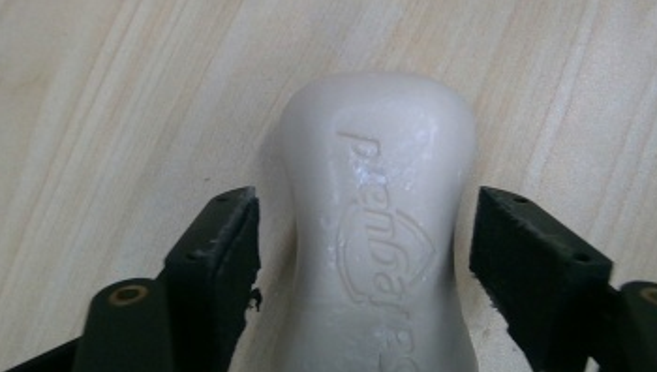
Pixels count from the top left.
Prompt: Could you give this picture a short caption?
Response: Pale embossed bar between gripper jaws

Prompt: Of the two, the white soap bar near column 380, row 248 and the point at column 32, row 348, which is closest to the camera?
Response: The white soap bar near column 380, row 248 is nearer the lens.

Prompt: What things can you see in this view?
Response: I can see a pale bar with embossed lettering, two dark gripper jaws and a light wood-grain surface.

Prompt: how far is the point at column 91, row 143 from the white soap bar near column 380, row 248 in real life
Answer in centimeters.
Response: It's about 10.1 centimetres.

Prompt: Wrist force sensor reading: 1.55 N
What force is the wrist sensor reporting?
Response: The wrist force sensor is reporting 1.55 N.

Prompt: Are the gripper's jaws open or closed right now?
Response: The gripper is open, with its two dark jaws apart.

